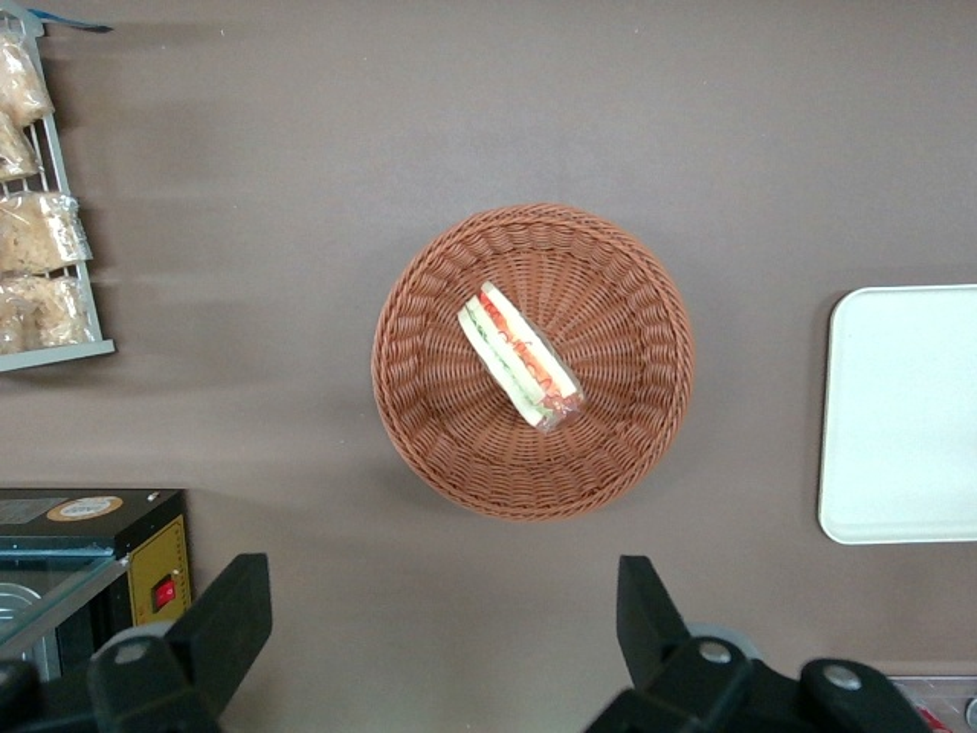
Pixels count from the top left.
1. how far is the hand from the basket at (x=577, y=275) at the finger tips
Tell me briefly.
Around 43.9cm, I'd say.
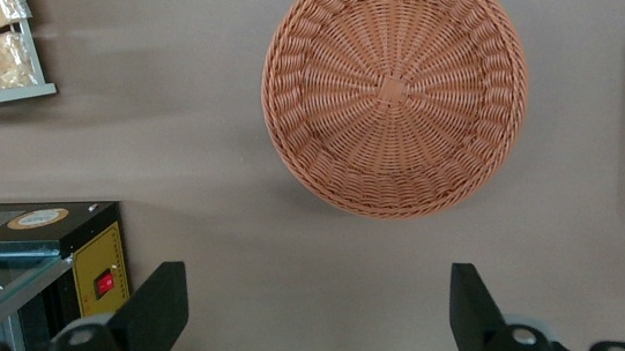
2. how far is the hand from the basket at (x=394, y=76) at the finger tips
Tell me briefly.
Around 39.0cm, I'd say.
